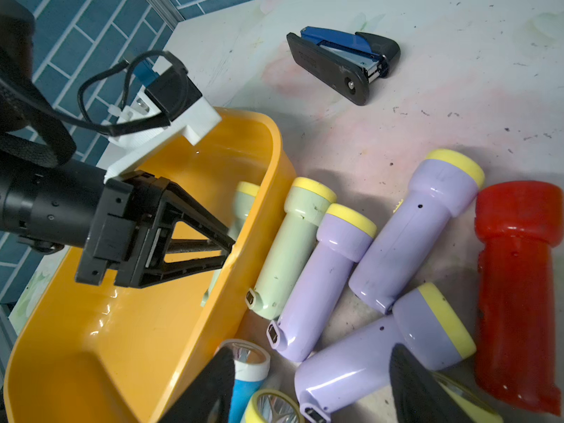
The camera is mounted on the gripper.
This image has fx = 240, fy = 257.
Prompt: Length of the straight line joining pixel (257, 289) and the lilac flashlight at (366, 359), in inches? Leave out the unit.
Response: 4.0

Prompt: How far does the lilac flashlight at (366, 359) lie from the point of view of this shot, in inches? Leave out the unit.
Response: 6.0

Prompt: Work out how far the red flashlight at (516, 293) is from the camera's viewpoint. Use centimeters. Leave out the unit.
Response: 12.7

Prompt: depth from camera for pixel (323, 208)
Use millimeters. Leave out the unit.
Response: 211

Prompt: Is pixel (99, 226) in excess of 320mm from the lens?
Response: no

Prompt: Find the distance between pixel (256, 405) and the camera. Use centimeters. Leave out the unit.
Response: 17.3

